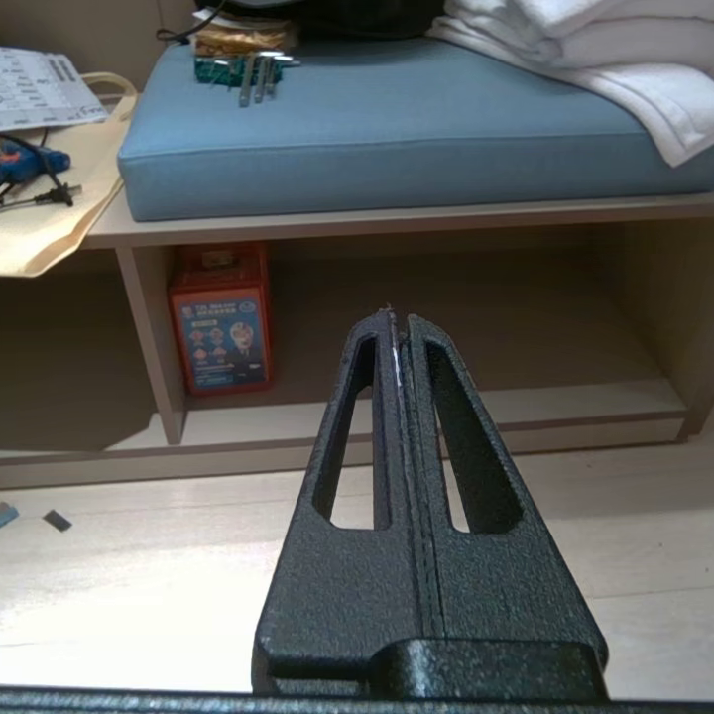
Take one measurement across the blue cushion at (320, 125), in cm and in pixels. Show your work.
True size ≈ 56.8 cm
Edge pixels: (127, 135), (625, 110)
Size in pixels = √((625 − 127)² + (135 − 110)²) = 499 px
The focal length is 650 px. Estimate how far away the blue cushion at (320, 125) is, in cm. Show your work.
Distance from the camera = focal length × true size ÷ size in pixels = 650 × 56.8 ÷ 499 = 74.0 cm
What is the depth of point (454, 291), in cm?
121.4
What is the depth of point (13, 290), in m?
1.228
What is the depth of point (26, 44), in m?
1.014
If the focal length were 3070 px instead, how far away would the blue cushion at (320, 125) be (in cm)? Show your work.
Distance from the camera = focal length × true size ÷ size in pixels = 3070 × 56.8 ÷ 499 = 349.5 cm
